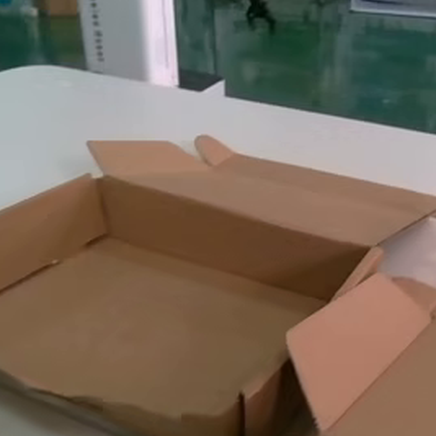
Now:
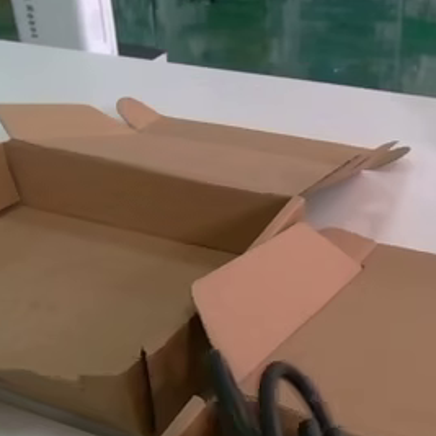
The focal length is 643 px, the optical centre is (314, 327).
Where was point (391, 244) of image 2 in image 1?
out of view
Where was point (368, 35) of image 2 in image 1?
[419, 67]
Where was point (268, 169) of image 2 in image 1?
[341, 213]
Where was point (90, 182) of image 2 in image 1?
[176, 220]
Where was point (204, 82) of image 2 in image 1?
[274, 120]
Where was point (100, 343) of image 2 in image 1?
[187, 378]
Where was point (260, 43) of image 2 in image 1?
[312, 71]
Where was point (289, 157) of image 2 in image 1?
[359, 201]
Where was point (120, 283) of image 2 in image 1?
[202, 319]
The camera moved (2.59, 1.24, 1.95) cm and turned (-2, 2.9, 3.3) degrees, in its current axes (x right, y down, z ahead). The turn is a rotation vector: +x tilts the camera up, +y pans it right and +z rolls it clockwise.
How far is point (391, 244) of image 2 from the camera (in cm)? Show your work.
Same point in image 1: out of view, so can't triangulate
Estimated depth ≈ 45.4 cm
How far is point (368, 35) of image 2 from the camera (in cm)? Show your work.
Same point in image 1: (419, 67)
Lens distortion: small
Without the rotation = (419, 67) rotated by (2, -2.9, -3.3) degrees = (371, 38)
Disparity in x = 371 − 368 = 3 px, too small to triangulate
Estimated depth ≈ 408.8 cm
